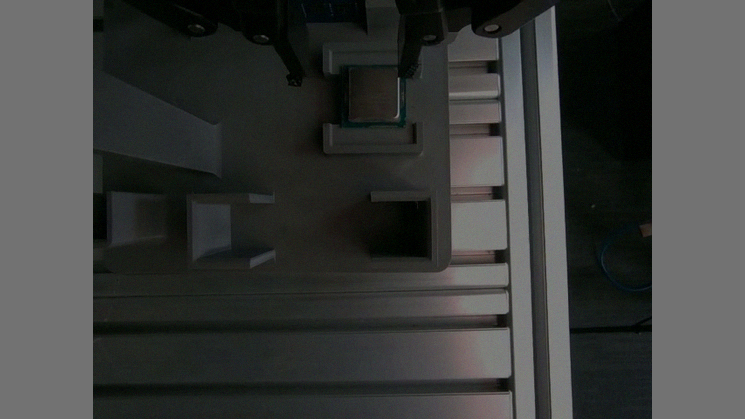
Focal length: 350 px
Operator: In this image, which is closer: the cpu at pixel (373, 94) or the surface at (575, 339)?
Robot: The cpu at pixel (373, 94).
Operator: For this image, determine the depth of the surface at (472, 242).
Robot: Approx. 8.5 inches.
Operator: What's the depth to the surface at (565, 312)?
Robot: Approx. 8.4 inches.
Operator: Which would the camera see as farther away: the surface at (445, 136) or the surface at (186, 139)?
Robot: The surface at (445, 136).
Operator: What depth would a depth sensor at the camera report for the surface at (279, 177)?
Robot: Approx. 8.4 inches.
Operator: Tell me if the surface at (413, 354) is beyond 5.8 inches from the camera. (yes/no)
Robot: Yes.
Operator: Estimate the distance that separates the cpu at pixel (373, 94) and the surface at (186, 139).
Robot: Approx. 4.1 inches.
